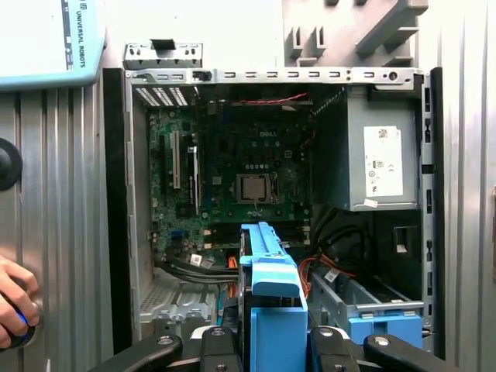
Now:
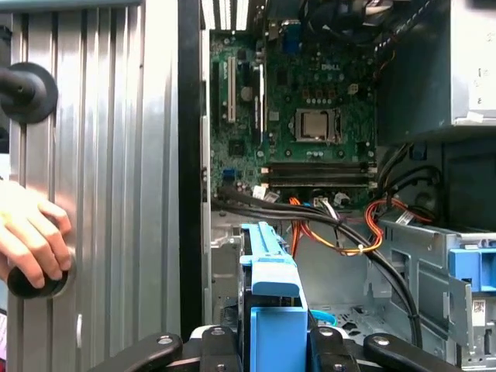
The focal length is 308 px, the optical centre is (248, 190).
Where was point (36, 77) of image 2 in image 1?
[1, 150]
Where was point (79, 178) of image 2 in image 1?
[44, 239]
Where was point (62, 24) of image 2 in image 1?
[24, 102]
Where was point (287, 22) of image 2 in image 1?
[223, 100]
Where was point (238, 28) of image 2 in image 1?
[180, 104]
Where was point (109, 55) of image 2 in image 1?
[68, 128]
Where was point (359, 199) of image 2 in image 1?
[295, 254]
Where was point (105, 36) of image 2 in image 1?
[63, 111]
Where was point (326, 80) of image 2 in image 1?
[263, 146]
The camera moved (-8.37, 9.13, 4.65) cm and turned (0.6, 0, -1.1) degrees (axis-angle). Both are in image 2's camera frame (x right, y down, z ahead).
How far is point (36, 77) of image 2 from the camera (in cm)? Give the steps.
Same point in image 1: (1, 150)
Lens distortion: small
Without the rotation = (1, 150) rotated by (-0.6, 0, 1.1) degrees = (2, 149)
Shift in y = 149 − 77 = 72 px
Pixels from centre = 149 − 190 = -41 px
Depth = (focal length × move down − pixels from centre × move ahead) ÷ shift = (308 × 9.13 − (-41) × 4.65) ÷ 72 = (2812.04 − (-190.65)) ÷ 72 = 3002.69 ÷ 72 = 41.7 cm
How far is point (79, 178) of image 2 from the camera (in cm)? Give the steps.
Same point in image 1: (44, 239)
Lens distortion: small
Without the rotation = (44, 239) rotated by (-0.6, 0, 1.1) degrees = (43, 238)
Shift in y = 238 − 178 = 60 px
Pixels from centre = 238 − 190 = 48 px
Depth = (focal length × move down − pixels from centre × move ahead) ÷ shift = (308 × 9.13 − 48 × 4.65) ÷ 60 = (2812.04 − 223.2) ÷ 60 = 2588.84 ÷ 60 = 43.1 cm
